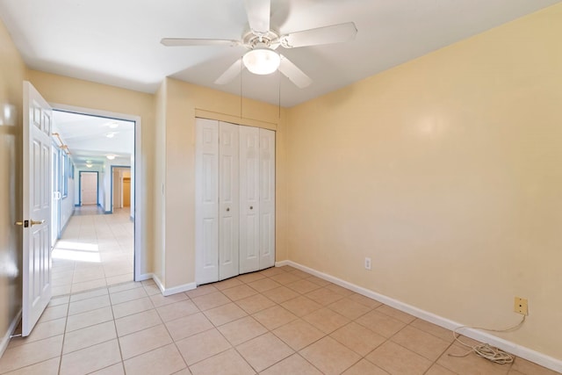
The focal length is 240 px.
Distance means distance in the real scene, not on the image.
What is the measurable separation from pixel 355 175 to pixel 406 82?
1071 millimetres

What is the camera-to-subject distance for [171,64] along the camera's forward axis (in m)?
2.43

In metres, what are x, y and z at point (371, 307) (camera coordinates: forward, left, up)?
(2.48, -0.92, -1.23)

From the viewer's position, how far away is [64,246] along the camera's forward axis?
4867 millimetres

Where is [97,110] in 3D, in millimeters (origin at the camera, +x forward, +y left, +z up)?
(2842, 2148, 907)

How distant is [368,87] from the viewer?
270cm

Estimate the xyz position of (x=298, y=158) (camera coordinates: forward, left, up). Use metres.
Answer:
(3.65, -0.26, 0.44)

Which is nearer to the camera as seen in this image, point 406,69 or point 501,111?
point 501,111

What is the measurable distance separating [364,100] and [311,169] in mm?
1128

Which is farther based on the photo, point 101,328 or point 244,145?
point 244,145

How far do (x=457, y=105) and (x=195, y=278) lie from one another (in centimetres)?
323

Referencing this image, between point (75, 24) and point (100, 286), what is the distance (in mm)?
2786

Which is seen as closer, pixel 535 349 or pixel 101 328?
pixel 535 349

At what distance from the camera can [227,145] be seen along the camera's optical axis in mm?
3225

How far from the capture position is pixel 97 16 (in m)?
1.74

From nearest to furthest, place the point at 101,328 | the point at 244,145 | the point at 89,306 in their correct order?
the point at 101,328 → the point at 89,306 → the point at 244,145

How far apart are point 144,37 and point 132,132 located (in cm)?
469

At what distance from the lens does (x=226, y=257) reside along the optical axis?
10.6 ft

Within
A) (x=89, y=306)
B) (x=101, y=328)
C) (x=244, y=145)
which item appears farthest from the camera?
(x=244, y=145)

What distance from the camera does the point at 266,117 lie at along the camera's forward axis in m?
3.59

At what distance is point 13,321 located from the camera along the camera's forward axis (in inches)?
79.9

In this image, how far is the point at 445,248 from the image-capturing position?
2.13 metres

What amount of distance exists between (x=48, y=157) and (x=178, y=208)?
1.40m
